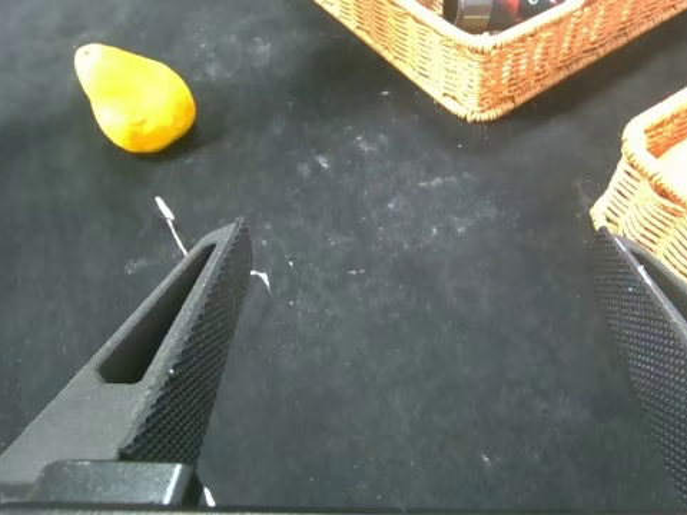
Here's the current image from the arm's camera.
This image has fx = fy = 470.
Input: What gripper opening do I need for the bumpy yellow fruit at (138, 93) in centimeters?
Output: about 6.7 centimetres
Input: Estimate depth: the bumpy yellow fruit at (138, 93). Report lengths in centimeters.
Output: about 34.0 centimetres
